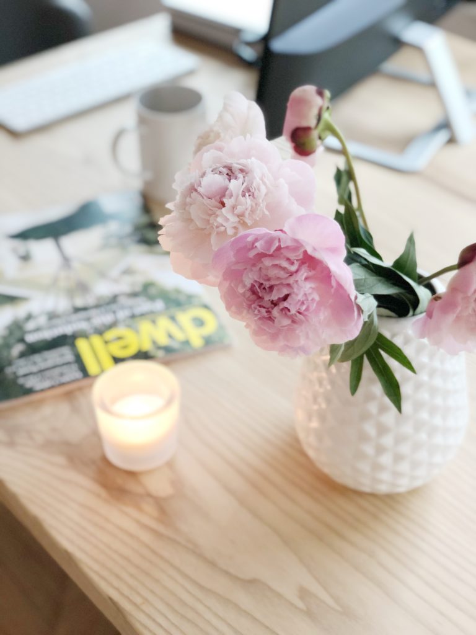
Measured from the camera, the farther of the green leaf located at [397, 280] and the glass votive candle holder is the glass votive candle holder.
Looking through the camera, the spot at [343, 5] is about 113.6 centimeters away.
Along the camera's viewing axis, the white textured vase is 72.6 centimeters out.
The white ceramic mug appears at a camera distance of 106.7 centimeters.
